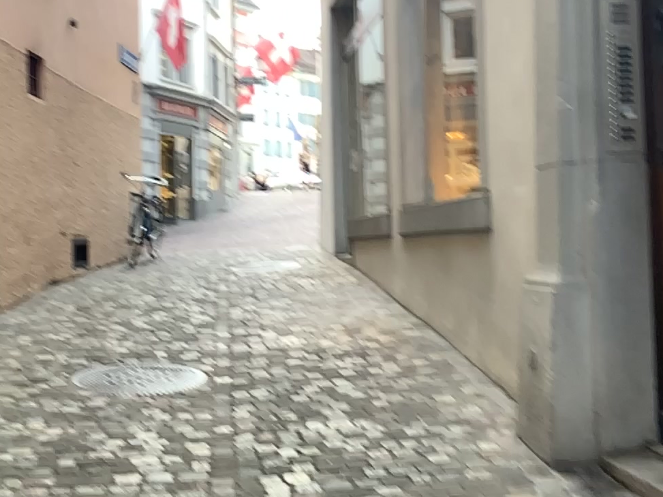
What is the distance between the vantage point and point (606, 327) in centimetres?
409

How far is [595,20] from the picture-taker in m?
4.13

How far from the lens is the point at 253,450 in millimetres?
4461

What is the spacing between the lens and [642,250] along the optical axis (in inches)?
164

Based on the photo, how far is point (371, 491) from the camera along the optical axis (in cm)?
392

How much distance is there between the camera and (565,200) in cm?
419

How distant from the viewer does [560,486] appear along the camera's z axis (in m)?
3.90

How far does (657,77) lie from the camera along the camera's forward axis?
4056 millimetres
